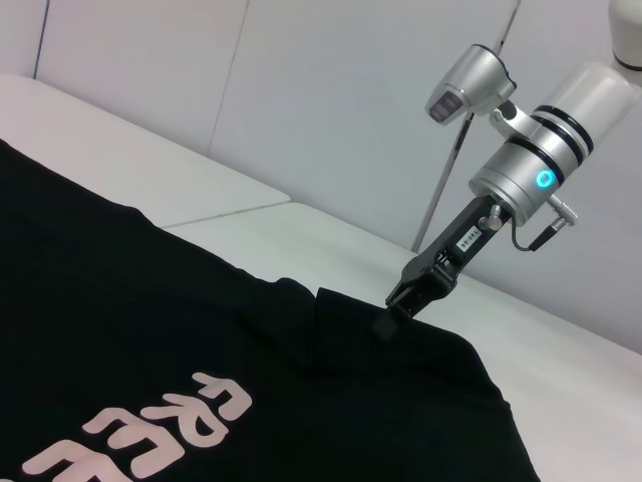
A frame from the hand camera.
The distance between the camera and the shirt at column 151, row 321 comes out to 46.0 centimetres.
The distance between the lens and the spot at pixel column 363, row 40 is 87.8 centimetres.
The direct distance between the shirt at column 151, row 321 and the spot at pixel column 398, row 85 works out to 55.5 centimetres.
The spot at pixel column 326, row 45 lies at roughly 90.0 centimetres from the camera.
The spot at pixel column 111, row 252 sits 54.8 centimetres from the camera.
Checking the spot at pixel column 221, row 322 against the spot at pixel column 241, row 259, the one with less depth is the spot at pixel column 221, row 322.
